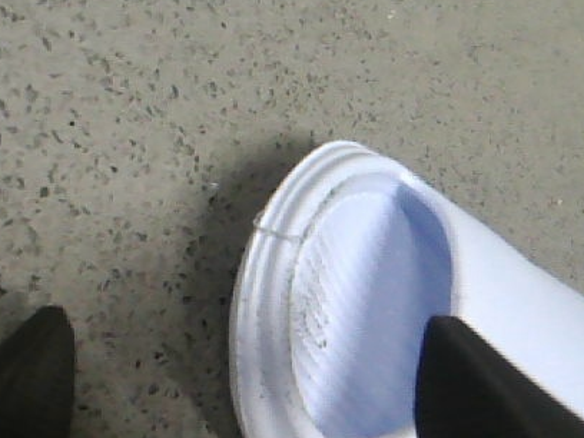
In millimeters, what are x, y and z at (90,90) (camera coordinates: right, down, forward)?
(-44, -28, 152)

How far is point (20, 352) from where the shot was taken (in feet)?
0.31

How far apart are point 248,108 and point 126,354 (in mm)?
74

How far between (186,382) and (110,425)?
0.070ft

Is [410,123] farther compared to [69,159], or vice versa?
[410,123]

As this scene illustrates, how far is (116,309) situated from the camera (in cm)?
15.2

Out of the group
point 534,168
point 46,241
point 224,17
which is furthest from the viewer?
point 534,168

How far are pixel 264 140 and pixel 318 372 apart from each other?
6.3cm

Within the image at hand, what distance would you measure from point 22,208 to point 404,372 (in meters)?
0.10

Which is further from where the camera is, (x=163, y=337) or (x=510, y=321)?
(x=510, y=321)

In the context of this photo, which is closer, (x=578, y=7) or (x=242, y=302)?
(x=242, y=302)

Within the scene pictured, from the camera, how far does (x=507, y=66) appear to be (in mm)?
322

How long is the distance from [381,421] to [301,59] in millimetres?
105

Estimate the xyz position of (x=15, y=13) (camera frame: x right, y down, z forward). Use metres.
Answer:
(-0.057, -0.042, 0.140)

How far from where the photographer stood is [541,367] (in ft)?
0.62

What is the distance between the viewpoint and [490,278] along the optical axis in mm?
190

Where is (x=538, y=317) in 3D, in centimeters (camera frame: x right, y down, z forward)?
(6.6, 2.6, 19.8)

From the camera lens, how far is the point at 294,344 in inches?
6.10

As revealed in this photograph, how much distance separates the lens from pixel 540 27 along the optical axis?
1.176 feet

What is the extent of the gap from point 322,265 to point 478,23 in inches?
7.05

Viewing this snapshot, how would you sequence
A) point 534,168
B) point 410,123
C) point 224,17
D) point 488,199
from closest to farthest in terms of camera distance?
1. point 224,17
2. point 410,123
3. point 488,199
4. point 534,168

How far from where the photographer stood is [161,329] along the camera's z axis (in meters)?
0.16

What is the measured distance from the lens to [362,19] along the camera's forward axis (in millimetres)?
238
